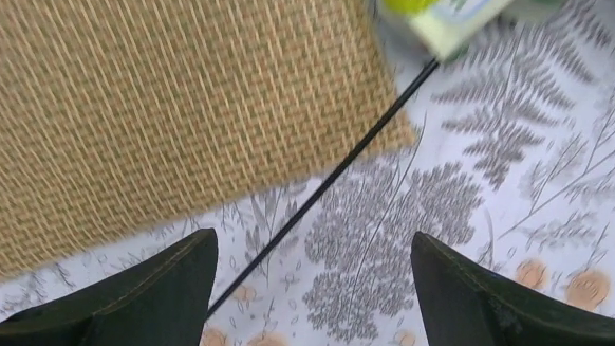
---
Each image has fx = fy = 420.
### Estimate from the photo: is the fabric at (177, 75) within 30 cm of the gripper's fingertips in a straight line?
Yes.

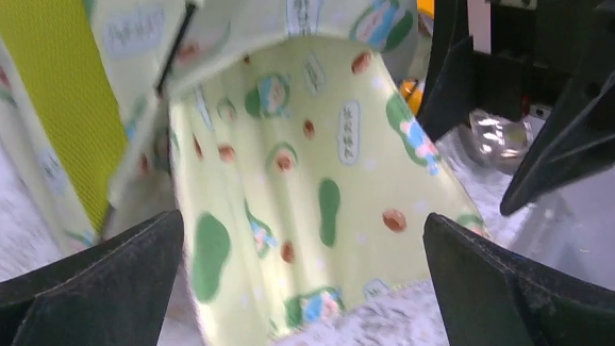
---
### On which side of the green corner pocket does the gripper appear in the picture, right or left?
right

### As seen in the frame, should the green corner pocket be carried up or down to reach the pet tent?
up

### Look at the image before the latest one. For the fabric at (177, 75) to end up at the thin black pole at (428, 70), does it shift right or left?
right

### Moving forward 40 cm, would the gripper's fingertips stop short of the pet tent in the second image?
No.

